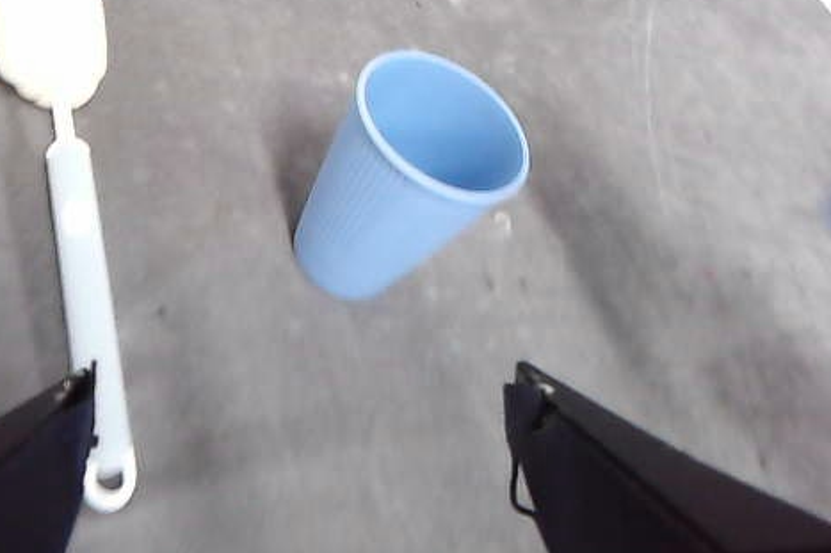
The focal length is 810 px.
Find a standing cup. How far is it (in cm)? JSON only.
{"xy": [415, 176], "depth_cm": 31.6}
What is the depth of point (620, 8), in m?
0.712
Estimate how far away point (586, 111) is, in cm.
59.5
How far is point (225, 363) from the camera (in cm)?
36.0
